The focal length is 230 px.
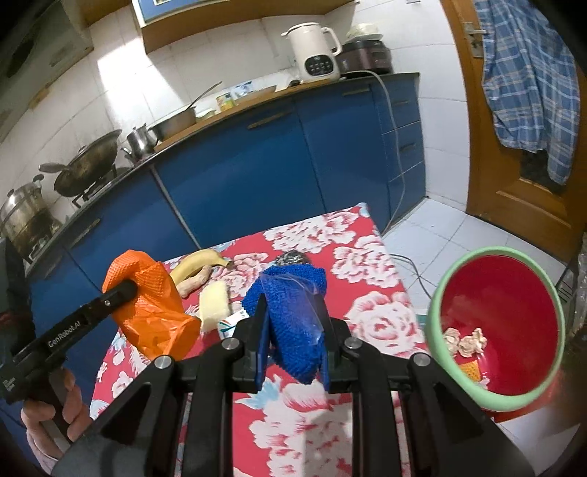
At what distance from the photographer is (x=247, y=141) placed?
1.971 ft

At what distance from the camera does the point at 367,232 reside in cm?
36.5

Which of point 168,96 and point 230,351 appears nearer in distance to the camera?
point 230,351

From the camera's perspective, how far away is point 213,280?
15.55 inches

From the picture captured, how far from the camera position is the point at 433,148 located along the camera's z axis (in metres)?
1.000

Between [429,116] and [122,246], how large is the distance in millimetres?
1456

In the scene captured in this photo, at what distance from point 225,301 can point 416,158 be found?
3.913 ft

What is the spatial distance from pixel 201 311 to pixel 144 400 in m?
0.289

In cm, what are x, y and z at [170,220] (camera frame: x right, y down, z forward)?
(-35.2, -6.4, 58.2)

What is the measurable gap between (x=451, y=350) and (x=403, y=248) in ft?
2.442

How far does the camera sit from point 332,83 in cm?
62.0

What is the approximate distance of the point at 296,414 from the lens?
0.181 metres

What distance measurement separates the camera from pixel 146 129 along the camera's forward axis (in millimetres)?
729

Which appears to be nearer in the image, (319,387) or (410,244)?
(319,387)

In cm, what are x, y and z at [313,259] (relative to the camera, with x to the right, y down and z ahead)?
(3.4, 2.6, 35.4)

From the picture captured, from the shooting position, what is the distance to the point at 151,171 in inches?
19.74

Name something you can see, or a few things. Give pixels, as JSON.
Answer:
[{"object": "blue net", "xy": [294, 312]}]
